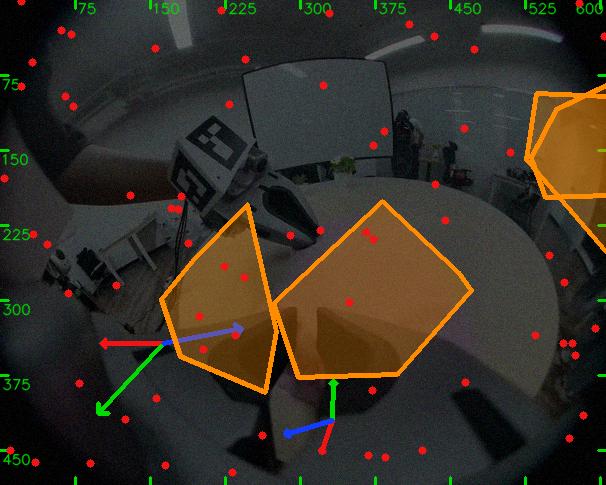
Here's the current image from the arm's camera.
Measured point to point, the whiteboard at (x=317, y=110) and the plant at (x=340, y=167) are 30 inches apart.
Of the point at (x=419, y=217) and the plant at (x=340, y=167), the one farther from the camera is the plant at (x=340, y=167).
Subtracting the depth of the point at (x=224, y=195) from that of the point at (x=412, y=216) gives 6 inches.
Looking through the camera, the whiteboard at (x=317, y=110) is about 35 inches away.
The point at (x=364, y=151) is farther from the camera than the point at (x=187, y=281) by 33 inches.
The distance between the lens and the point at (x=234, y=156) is 5 inches.
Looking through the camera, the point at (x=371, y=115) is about 35 inches away.
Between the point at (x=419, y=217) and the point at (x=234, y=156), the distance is 15 inches.
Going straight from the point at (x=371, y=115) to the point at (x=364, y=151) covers 12 inches.
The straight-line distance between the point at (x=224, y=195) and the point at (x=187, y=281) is 9 inches.
